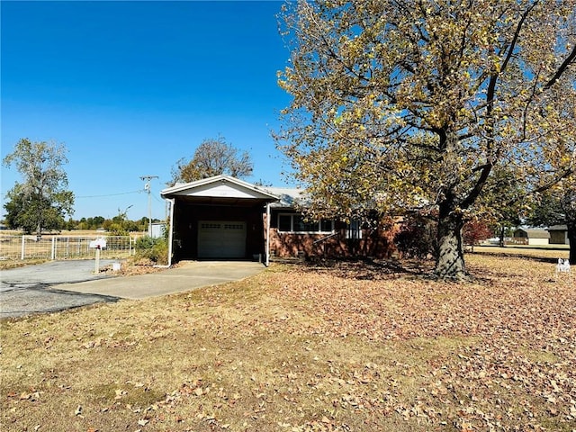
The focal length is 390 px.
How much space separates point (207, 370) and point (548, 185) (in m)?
9.69

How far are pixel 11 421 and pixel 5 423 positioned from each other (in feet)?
0.14

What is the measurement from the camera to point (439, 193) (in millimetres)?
10461

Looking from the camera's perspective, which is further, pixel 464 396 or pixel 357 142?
pixel 357 142

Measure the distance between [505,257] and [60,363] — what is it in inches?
968

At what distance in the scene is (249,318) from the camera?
7.47 m

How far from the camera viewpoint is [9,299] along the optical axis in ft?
29.1

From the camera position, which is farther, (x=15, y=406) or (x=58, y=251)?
(x=58, y=251)

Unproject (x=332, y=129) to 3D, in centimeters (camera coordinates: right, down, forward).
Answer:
(124, -241, 1084)

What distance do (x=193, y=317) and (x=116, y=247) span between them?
21.1m

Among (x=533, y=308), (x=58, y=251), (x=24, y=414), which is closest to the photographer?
(x=24, y=414)

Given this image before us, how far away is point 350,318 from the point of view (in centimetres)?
754

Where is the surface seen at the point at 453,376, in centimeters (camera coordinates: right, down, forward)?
(207, 202, 489)

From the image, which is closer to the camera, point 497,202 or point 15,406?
point 15,406

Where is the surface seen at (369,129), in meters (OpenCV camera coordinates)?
(2.21, -2.35, 10.56)

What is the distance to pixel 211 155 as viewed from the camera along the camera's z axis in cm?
3994

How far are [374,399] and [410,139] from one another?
34.2ft

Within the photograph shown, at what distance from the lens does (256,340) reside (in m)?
6.14

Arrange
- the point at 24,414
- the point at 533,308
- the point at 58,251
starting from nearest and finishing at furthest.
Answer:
the point at 24,414
the point at 533,308
the point at 58,251

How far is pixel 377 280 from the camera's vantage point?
1259 centimetres

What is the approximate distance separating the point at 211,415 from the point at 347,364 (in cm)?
205

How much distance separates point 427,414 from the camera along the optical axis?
158 inches

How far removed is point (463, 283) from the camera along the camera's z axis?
464 inches
